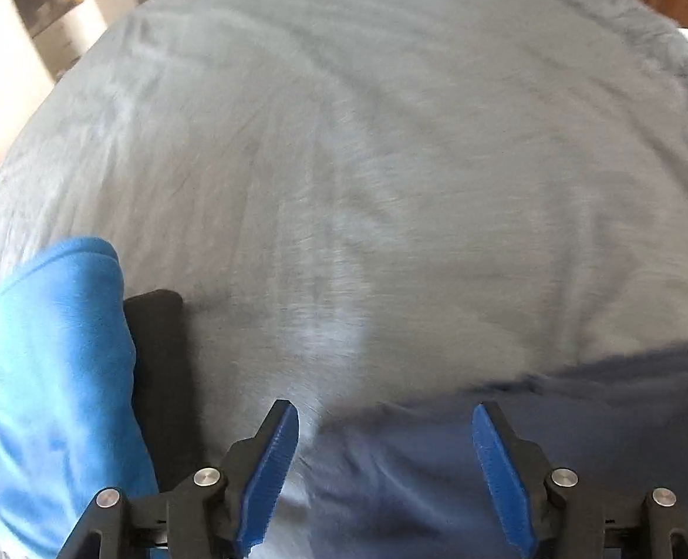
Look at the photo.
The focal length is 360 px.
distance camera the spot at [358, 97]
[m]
Maybe 0.376 m.
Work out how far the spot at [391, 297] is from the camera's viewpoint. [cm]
Estimated at 26.0 cm.
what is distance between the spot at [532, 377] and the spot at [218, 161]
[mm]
Estimated: 358 mm.
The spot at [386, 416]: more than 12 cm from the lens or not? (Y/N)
Y
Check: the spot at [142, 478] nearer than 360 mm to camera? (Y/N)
Y
